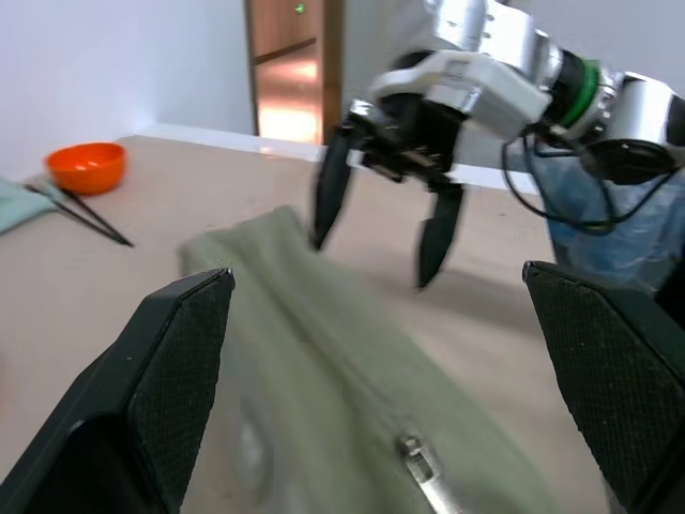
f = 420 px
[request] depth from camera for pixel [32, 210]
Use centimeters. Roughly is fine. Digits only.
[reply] 52
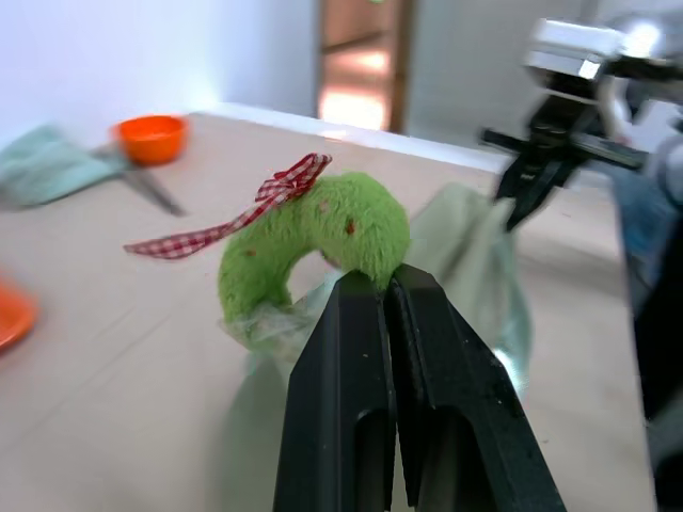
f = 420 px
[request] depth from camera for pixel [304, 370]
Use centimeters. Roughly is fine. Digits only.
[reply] 6
